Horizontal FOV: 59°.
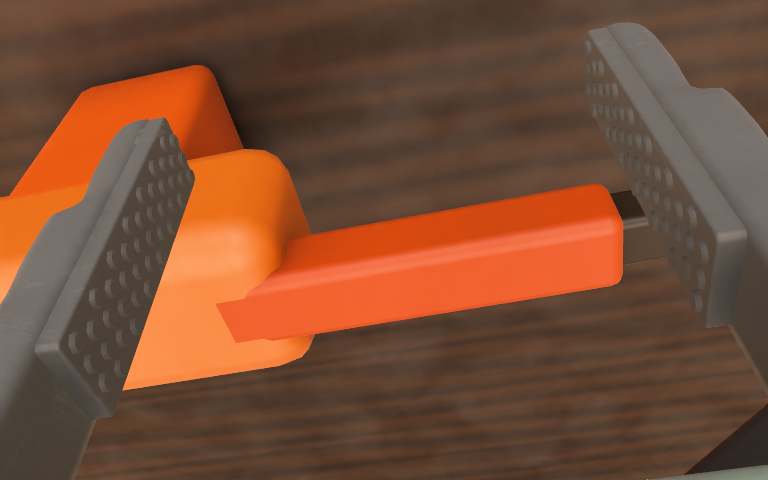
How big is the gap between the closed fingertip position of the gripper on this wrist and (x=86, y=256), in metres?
0.061

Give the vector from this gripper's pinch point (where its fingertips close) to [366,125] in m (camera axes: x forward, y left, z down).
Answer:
(0.221, 0.008, -0.034)

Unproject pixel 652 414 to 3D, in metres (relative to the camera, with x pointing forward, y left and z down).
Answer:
(0.519, -0.207, 0.135)

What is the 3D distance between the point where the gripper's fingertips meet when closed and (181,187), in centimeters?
4.2

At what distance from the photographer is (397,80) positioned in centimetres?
33.7

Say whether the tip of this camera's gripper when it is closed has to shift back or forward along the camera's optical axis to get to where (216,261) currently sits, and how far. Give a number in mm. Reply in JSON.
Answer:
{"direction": "forward", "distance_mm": 83}

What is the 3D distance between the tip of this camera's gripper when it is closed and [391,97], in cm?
21.6

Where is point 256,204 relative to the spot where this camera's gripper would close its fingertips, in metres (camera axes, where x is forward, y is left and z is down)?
(0.093, 0.041, 0.014)

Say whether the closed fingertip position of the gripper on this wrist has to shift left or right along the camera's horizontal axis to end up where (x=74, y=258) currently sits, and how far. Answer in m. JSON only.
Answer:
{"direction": "left", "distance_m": 0.044}

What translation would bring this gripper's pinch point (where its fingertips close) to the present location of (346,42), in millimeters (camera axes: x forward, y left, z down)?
(192, 17, -70)

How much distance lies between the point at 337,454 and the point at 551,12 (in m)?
0.381

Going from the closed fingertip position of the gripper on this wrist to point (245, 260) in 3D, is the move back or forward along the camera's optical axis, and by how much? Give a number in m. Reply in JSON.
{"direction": "forward", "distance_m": 0.084}

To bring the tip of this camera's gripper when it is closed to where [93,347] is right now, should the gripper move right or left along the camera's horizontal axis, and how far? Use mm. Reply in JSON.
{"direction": "left", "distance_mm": 39}

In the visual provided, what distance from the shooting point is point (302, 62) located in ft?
1.083

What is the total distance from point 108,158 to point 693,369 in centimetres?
46.8

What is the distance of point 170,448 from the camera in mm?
536

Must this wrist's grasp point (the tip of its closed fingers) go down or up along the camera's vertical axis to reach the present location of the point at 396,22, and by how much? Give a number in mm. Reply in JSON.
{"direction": "up", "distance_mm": 77}

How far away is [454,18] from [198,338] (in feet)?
0.620

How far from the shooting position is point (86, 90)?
328 mm

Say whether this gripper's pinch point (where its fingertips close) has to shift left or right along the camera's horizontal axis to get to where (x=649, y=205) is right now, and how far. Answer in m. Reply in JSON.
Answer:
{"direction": "right", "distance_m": 0.041}
